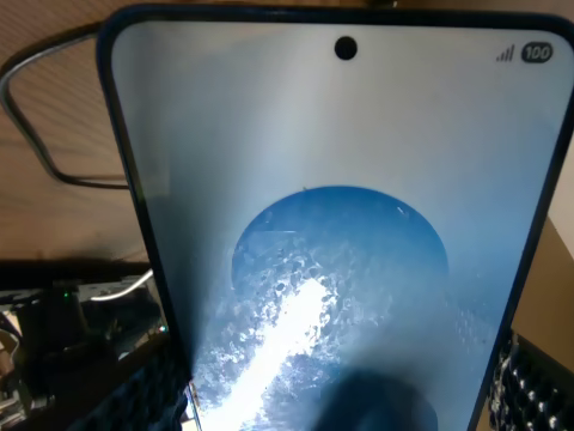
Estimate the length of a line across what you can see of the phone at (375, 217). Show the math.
Physical size ≈ 7.5 cm
Edge pixels: (139, 217), (543, 217)
Size in pixels = 543 - 139 = 404 px
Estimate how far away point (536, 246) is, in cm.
7.5
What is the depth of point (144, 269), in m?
0.645
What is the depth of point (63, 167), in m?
0.296
